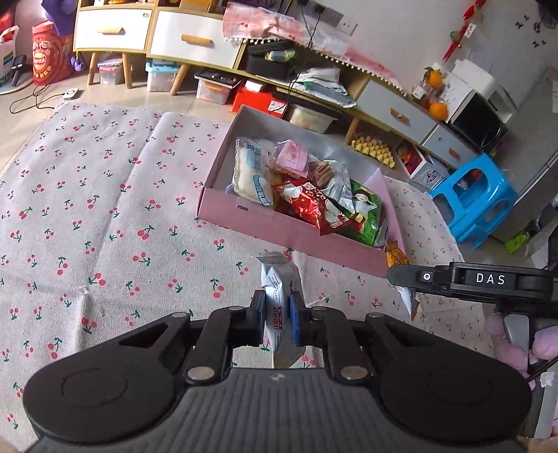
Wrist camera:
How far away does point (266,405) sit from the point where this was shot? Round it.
It's about 5 centimetres away.
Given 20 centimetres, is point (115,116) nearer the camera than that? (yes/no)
no
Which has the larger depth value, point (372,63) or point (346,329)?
Point (372,63).
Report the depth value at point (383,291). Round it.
Maybe 31 centimetres.
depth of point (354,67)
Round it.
It's about 87 centimetres away.
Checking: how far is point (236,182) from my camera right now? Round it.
Close to 24 centimetres.
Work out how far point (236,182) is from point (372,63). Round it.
It comes to 108 centimetres.
